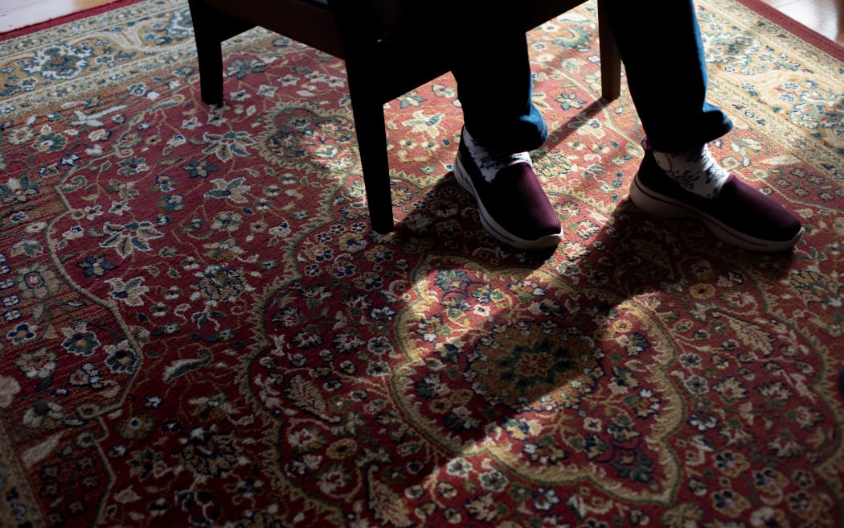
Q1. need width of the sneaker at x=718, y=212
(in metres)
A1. ~0.084 metres.

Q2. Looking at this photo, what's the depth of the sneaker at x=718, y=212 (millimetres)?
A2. ~1508 millimetres.

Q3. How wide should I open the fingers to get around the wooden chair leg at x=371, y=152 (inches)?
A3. ~1.4 inches.

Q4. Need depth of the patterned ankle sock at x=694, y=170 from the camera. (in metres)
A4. ~1.497 metres.

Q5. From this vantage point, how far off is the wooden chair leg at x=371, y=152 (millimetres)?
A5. ~1502 millimetres.

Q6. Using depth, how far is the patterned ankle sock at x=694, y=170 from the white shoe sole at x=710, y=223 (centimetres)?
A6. ~8.7 centimetres.

